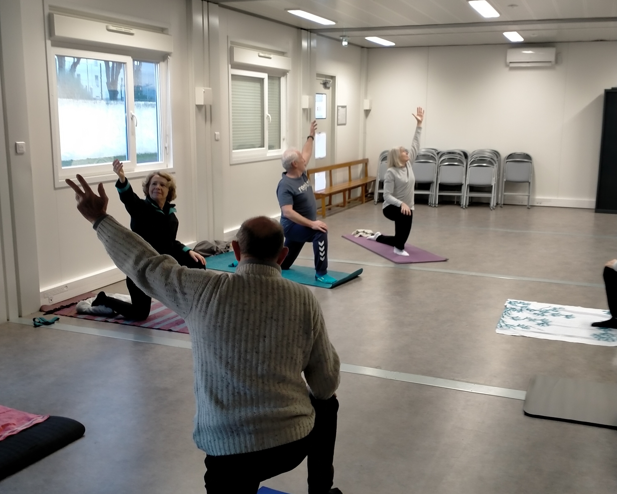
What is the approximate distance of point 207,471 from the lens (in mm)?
1912

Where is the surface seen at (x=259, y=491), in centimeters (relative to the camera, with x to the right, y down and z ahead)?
(-20, 98, 261)

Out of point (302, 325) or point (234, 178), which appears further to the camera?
point (234, 178)

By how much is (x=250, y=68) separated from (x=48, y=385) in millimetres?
5589

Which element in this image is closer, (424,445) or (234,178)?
(424,445)

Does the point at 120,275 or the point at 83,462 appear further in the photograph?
the point at 120,275

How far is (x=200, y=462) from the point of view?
2896 millimetres

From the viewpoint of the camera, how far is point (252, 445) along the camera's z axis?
1834 mm

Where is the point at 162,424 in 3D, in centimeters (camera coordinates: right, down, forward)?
(-73, 89, 326)

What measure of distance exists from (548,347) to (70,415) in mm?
3072

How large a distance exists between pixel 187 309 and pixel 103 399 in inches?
75.3

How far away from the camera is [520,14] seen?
808cm

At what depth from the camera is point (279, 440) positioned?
187 centimetres

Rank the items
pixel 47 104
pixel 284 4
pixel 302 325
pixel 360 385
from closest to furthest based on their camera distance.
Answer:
pixel 302 325
pixel 360 385
pixel 47 104
pixel 284 4

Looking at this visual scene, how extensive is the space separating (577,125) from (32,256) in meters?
9.10

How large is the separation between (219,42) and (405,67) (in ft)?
17.4

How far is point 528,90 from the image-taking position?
1109 cm

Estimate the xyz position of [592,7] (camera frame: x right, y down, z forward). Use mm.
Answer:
(3305, -2791, 7551)

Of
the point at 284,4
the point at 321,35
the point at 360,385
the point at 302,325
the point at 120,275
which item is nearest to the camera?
the point at 302,325

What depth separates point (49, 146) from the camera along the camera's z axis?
5176 mm

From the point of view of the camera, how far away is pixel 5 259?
4.80 m

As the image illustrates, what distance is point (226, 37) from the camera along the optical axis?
7594 mm

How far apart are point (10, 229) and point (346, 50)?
25.5 ft
